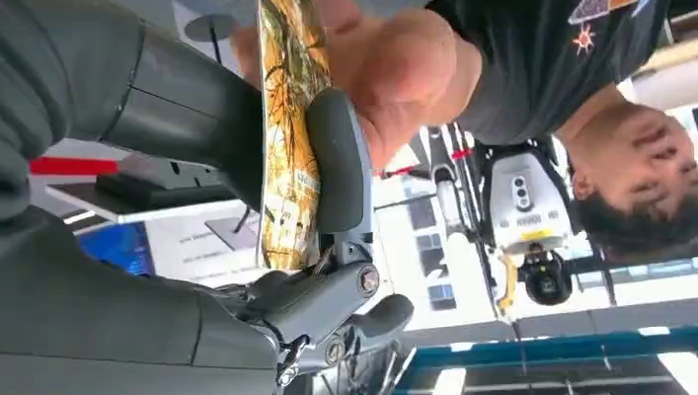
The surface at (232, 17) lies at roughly two hundred twenty-seven centimetres from the camera.
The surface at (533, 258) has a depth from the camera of one hundred seventy-six centimetres.
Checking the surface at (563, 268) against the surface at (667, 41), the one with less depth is the surface at (563, 268).
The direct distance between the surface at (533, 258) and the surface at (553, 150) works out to forty-four centimetres.
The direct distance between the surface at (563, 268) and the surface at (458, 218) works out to forty-six centimetres.
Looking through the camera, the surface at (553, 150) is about one hundred sixty-eight centimetres away.
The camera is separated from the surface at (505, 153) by one hundred seventy-four centimetres.
